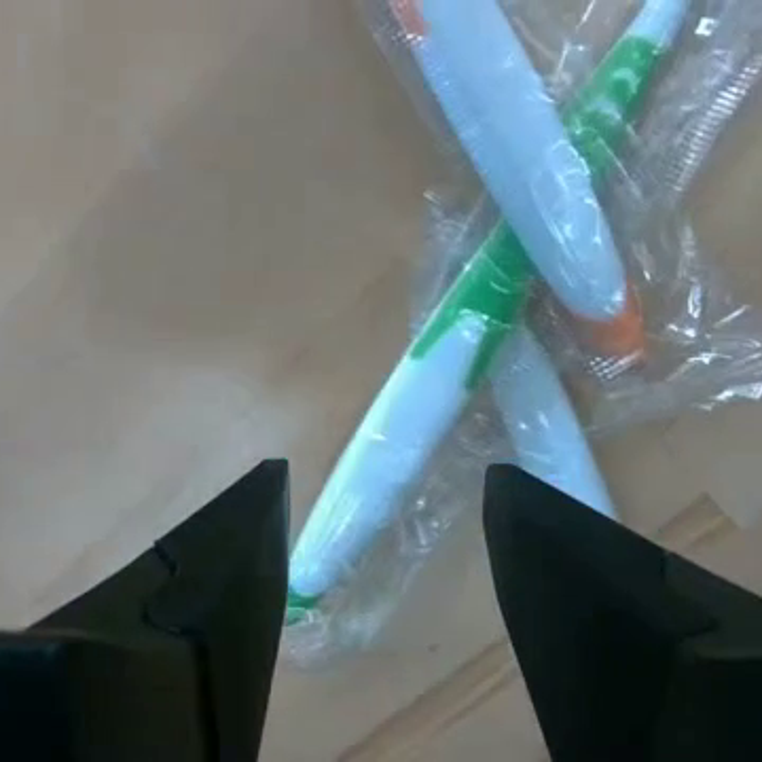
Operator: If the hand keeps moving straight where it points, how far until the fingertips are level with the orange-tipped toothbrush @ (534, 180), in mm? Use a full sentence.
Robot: Depth-wise, along the approach, the orange-tipped toothbrush @ (534, 180) lies in front of the fingers by 13 millimetres.
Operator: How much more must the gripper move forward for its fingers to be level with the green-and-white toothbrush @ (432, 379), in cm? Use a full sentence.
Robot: Projected onto the approach axis, the distance from the fingertips to the green-and-white toothbrush @ (432, 379) comes to 1.7 centimetres.
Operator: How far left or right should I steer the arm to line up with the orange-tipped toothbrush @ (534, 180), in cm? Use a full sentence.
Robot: For the fingers to line up with the orange-tipped toothbrush @ (534, 180), the hand should shift 2.2 centimetres right.
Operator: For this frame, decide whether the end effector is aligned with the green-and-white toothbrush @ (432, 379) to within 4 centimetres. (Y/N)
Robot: Y
